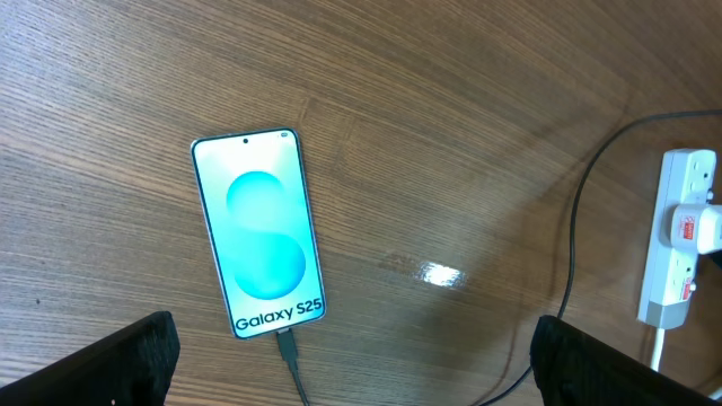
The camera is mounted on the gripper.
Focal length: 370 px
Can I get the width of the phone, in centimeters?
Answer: around 7.0cm
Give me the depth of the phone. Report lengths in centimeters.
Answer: around 24.7cm
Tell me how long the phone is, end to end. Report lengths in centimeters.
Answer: around 14.4cm
